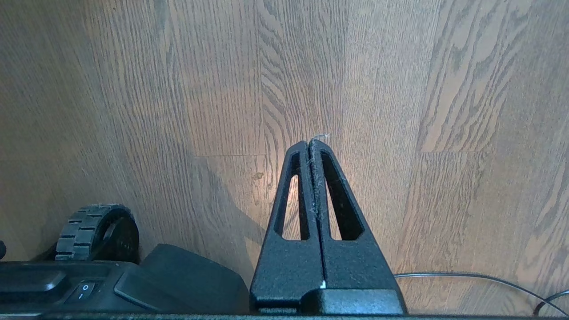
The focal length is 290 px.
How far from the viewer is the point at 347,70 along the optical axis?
422 millimetres

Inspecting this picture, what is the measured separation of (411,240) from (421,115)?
0.24 m

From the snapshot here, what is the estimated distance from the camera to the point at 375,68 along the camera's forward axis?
1.376ft

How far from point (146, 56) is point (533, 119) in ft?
1.98

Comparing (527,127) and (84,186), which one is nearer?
(527,127)

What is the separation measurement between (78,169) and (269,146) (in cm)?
34.3

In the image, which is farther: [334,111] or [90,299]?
[334,111]

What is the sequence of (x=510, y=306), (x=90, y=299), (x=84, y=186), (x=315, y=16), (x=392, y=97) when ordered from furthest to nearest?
(x=510, y=306)
(x=84, y=186)
(x=392, y=97)
(x=315, y=16)
(x=90, y=299)

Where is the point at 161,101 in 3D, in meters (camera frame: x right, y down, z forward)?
(-0.196, -0.096, 0.450)

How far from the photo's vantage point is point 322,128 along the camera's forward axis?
0.46 metres

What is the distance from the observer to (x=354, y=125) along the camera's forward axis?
0.46 meters

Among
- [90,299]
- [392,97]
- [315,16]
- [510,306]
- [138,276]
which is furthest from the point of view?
[510,306]

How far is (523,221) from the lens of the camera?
20.70 inches

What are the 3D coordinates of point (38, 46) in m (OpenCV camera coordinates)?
(-0.364, -0.171, 0.420)

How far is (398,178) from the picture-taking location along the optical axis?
0.49 metres

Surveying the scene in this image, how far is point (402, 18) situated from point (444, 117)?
16.4 cm

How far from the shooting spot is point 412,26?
0.40 meters

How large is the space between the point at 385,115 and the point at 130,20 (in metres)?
0.40

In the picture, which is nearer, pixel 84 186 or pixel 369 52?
pixel 369 52

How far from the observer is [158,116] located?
1.513 feet

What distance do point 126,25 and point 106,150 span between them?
0.687ft

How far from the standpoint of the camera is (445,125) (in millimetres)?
449

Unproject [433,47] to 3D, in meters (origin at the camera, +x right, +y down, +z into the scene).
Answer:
(0.211, -0.163, 0.406)
